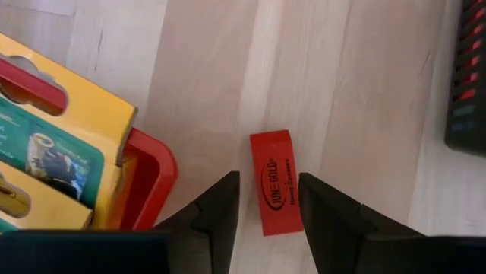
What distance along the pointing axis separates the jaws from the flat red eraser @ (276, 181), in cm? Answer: approximately 1cm
